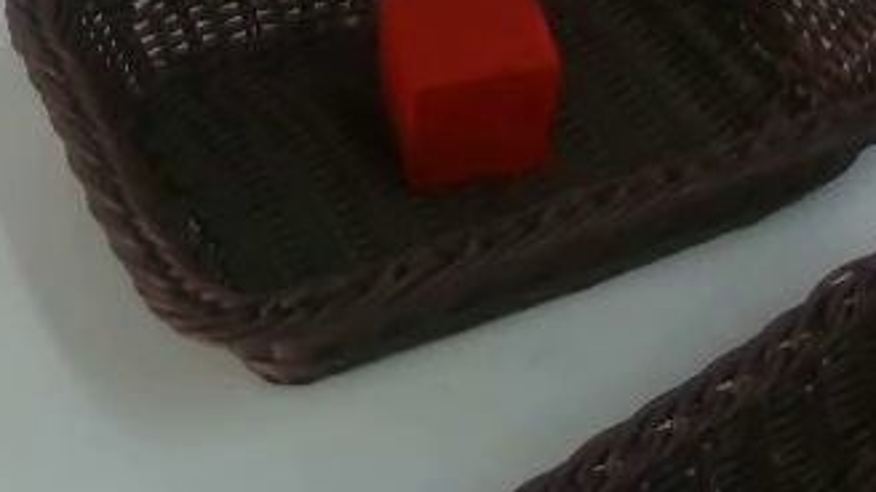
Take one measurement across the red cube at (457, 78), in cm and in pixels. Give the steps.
Real span ≈ 5.8 cm
Edge pixels: (384, 94), (559, 57)
Span in pixels = sqrt((559 - 384)^2 + (94 - 57)^2) = 179 px
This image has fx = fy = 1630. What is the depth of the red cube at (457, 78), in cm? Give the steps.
Distance = focal length * real span / span in pixels = 1630 * 5.8 / 179 = 52.8 cm
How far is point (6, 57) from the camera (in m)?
0.635
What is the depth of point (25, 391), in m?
0.546
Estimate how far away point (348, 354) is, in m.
0.528
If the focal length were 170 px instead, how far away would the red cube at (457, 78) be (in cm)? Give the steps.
Distance = focal length * real span / span in pixels = 170 * 5.8 / 179 = 5.5 cm
